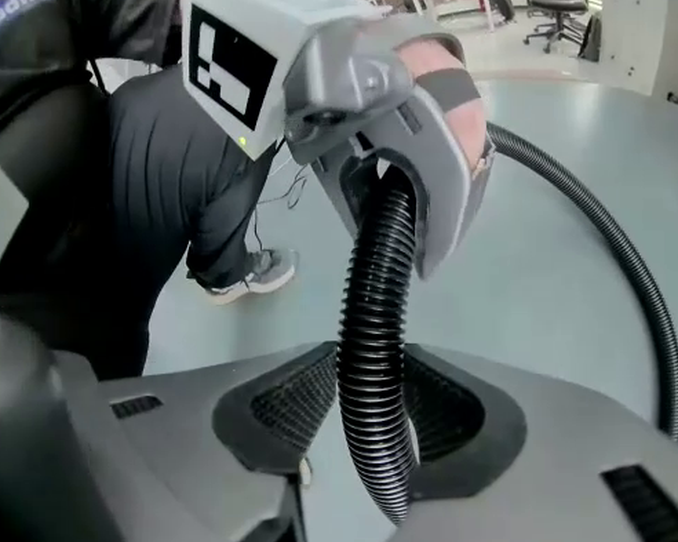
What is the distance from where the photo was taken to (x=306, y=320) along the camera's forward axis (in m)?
0.469

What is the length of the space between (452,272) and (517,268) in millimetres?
119

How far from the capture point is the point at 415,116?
0.066m

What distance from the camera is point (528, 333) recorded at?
0.804ft

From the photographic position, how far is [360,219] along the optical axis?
4.53 inches

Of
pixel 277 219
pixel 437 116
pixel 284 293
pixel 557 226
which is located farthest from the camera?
pixel 277 219

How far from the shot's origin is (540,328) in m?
0.236

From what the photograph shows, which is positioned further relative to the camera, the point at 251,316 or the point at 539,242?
the point at 251,316

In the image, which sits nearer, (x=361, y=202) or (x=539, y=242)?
(x=361, y=202)

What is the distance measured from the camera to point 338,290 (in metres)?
0.460

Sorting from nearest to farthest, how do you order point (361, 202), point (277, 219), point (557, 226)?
1. point (361, 202)
2. point (557, 226)
3. point (277, 219)

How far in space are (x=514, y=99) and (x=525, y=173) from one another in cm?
40.0

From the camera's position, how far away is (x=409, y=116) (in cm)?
6.7

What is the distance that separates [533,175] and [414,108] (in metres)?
0.491

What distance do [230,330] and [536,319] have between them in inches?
28.11

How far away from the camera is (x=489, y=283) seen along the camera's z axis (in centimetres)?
30.4

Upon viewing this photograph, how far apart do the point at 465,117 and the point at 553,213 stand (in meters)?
0.416

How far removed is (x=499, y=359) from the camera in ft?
0.844

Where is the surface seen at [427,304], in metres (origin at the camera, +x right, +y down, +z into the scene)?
(0.157, 0.062, 0.350)

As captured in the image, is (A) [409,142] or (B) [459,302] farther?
(B) [459,302]

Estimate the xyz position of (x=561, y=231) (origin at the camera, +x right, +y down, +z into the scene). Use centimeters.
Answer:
(41.2, -6.3, 25.3)

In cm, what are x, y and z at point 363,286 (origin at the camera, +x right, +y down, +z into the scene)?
(1.2, 0.8, 10.4)

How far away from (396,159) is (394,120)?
0.059 ft
